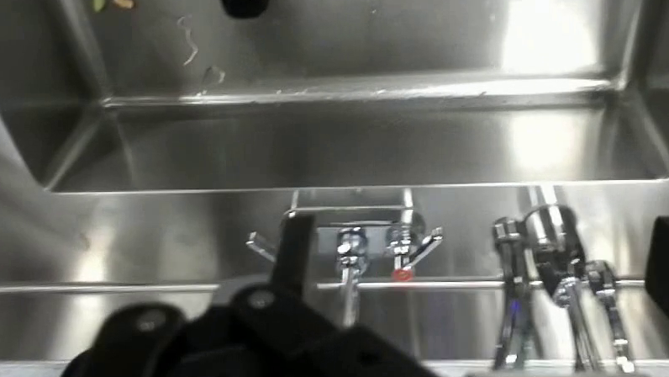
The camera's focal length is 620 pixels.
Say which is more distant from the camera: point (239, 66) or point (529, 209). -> point (239, 66)
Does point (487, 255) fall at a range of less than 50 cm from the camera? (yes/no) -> no
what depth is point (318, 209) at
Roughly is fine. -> approx. 62 cm
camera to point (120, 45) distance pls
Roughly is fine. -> approx. 70 cm
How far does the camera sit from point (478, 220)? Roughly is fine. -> approx. 62 cm
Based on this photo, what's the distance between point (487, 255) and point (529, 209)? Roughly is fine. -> approx. 7 cm
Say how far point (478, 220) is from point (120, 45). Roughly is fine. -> approx. 44 cm
